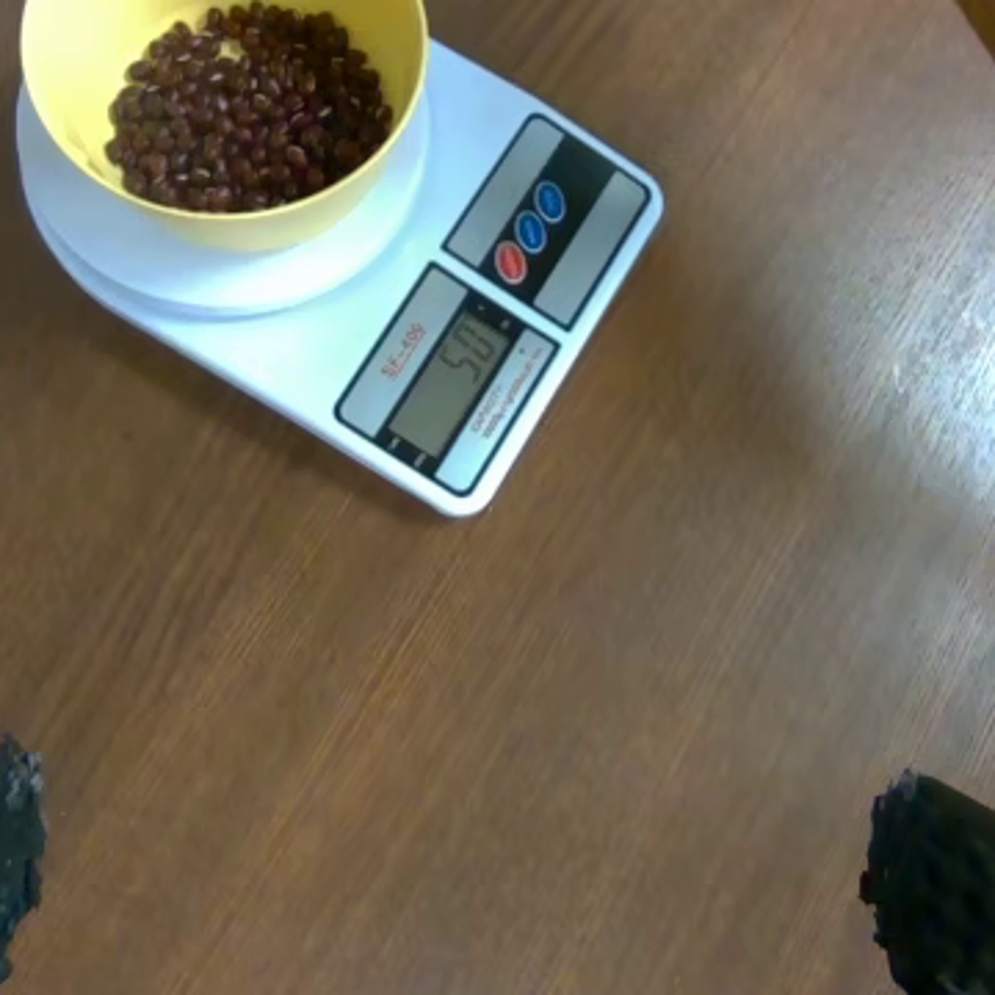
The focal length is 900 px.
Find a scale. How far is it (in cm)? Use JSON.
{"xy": [399, 330], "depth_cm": 31.7}
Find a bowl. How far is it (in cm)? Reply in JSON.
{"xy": [87, 51], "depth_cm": 28.4}
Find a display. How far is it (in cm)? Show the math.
Position in the image: (474, 349)
Endpoints: (413, 441), (487, 328)
Span in pixels = sqrt((487 - 413)**2 + (441 - 328)**2) = 135 px
Real span ~ 4.9 cm
Depth = focal length * real span / span in pixels = 900 * 4.9 / 135 = 32.7 cm
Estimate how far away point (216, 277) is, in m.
0.301
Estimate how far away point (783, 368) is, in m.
0.349
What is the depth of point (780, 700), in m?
0.323
